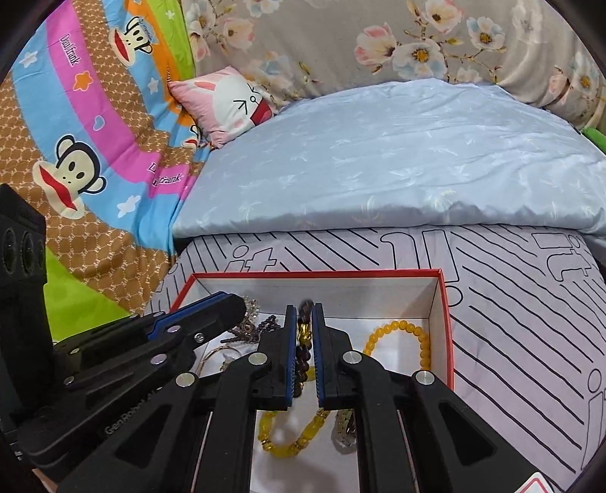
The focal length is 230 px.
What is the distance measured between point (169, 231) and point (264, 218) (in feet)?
0.729

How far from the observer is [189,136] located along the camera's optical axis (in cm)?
64.0

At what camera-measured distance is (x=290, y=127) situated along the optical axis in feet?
2.073

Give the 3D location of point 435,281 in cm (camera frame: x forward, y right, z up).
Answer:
(14.5, 9.2, -1.8)

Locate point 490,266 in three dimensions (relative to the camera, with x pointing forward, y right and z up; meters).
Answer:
(0.187, 0.193, -0.011)

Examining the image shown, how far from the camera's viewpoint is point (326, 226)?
29.7cm

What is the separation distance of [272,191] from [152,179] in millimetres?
357

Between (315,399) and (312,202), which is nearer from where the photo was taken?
(315,399)

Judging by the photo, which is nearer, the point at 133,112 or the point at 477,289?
the point at 477,289

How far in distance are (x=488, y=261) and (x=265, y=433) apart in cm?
26.7

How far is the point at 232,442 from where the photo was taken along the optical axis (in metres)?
0.043

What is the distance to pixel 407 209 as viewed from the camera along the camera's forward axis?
0.247m

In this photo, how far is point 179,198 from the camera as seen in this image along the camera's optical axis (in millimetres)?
457

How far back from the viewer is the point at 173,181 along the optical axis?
485 mm

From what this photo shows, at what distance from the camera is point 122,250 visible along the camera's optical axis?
0.360 meters

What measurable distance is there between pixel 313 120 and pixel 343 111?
100 mm
